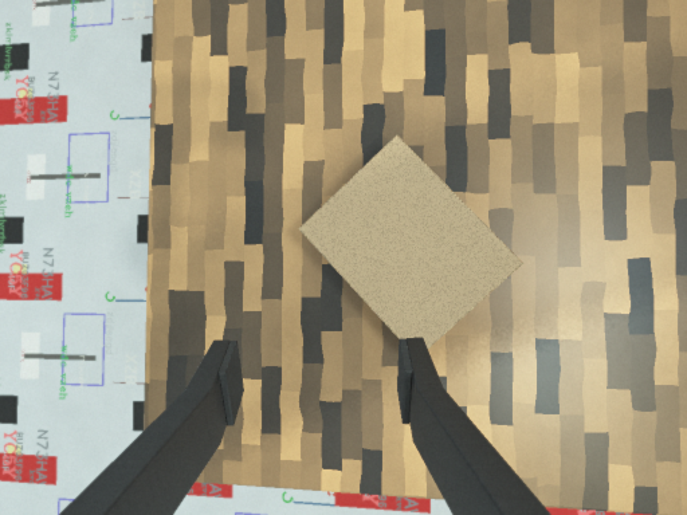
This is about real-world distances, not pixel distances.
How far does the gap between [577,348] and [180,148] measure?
0.953ft

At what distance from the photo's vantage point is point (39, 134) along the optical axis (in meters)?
1.01

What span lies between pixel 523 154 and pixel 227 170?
0.638 feet

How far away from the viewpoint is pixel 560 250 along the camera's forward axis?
0.920ft

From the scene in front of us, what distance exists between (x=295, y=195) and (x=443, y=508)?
791mm

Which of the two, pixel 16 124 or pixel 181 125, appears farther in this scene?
pixel 16 124

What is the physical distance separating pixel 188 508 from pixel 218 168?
874 mm

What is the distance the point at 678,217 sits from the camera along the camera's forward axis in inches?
10.71

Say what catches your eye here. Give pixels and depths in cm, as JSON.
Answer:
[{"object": "box", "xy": [409, 244], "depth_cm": 26.2}]

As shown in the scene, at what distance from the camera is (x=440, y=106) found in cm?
29.4

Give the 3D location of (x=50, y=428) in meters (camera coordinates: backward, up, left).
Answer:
(-0.980, -0.368, 0.630)

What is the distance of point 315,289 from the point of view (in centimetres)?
30.1

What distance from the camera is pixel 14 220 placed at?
1.01 meters

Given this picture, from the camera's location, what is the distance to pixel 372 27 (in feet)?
0.99

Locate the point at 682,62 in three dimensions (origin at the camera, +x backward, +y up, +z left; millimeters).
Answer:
(-275, 118, -204)

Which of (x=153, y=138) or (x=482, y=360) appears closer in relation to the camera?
(x=482, y=360)

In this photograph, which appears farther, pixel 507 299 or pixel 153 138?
pixel 153 138

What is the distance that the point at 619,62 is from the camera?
280 millimetres
